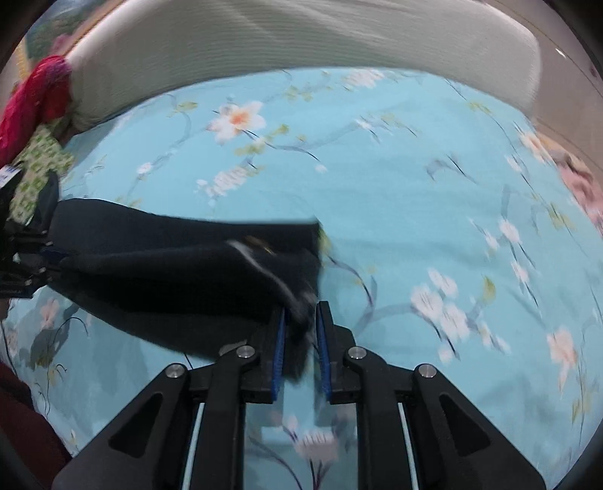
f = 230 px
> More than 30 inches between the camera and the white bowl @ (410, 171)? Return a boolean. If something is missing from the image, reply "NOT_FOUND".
NOT_FOUND
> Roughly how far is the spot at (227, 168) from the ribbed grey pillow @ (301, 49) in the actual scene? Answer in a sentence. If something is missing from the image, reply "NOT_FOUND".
I get 11.2 inches.
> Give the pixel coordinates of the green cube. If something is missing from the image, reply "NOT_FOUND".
NOT_FOUND
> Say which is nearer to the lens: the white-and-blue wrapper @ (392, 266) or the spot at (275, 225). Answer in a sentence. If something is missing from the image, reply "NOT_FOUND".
NOT_FOUND
